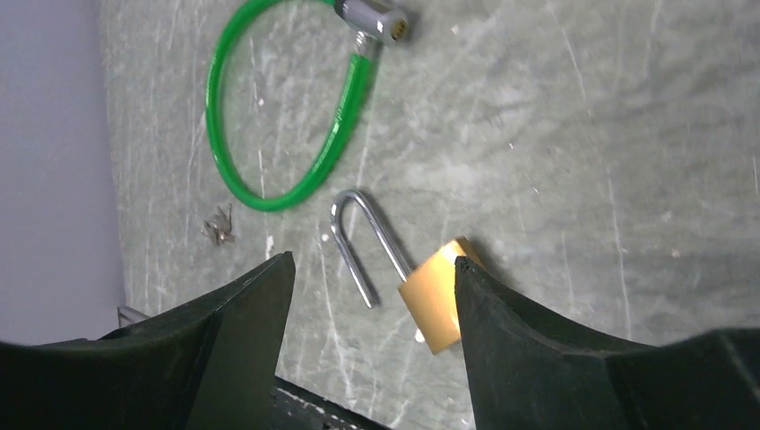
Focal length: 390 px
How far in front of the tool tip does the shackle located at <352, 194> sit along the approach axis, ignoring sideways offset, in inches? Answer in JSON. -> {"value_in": 4}
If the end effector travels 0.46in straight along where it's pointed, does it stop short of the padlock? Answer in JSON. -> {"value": true}
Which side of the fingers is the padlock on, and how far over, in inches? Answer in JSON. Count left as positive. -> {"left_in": -1}
